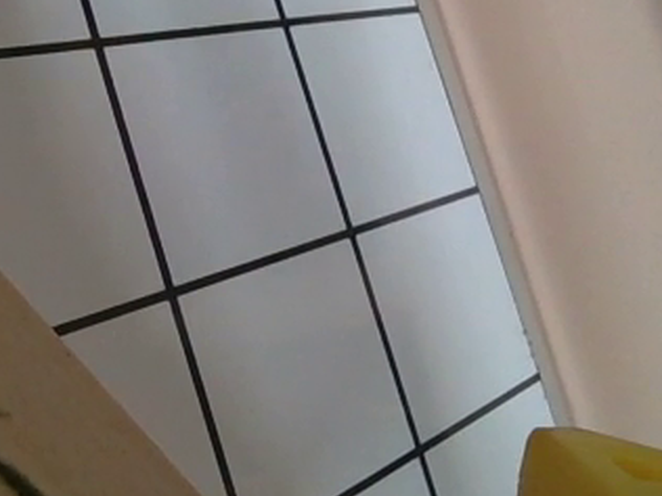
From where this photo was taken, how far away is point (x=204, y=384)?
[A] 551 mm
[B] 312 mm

[B] 312 mm

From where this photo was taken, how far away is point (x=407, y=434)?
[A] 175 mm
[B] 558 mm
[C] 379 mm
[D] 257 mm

[C] 379 mm

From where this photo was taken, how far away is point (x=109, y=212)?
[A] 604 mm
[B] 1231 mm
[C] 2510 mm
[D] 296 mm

[D] 296 mm

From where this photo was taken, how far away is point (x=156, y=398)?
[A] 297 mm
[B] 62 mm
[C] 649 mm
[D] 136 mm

[A] 297 mm

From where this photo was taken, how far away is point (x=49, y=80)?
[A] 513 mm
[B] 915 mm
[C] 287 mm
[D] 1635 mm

[C] 287 mm

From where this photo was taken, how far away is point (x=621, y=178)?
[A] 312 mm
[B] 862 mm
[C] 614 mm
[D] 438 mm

[D] 438 mm

